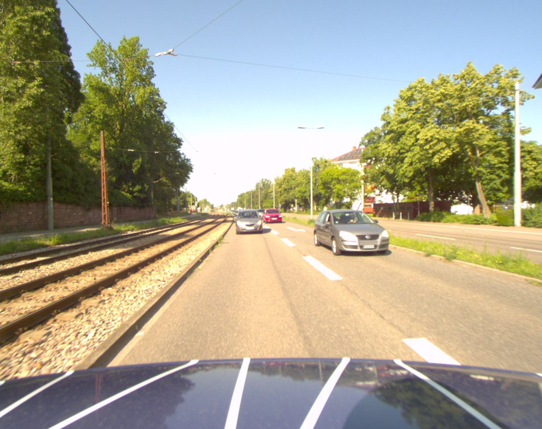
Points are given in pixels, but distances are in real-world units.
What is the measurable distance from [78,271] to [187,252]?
12.8ft

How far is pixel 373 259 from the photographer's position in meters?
9.82

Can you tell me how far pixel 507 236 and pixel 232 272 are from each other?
16992 mm

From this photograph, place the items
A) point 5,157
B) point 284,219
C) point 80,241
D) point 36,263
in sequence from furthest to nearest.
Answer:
point 284,219, point 5,157, point 80,241, point 36,263

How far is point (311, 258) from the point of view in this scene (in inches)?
396

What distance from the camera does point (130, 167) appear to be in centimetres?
3501

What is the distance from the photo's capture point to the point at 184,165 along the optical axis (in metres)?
52.9

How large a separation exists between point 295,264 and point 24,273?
24.6 feet

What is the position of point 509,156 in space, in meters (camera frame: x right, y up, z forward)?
(17.07, 4.17, 22.83)

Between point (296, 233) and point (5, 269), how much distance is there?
1520 cm

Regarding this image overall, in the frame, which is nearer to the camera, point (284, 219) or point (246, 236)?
point (246, 236)

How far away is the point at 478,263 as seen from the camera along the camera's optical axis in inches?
327

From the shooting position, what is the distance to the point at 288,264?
916 centimetres

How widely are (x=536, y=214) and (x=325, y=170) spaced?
47.3m

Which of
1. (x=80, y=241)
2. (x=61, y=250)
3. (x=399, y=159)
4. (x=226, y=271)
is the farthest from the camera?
(x=399, y=159)

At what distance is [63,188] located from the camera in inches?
844

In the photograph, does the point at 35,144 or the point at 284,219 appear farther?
the point at 284,219

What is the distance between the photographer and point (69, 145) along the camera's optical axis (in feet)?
76.6

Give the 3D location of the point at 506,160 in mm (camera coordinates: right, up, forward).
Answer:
(16905, 3908, 22929)

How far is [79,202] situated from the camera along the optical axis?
78.4 feet

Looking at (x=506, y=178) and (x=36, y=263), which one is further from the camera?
(x=506, y=178)

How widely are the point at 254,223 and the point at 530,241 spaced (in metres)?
14.2

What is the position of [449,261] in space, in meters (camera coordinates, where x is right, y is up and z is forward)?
(4.72, -1.27, 8.36)
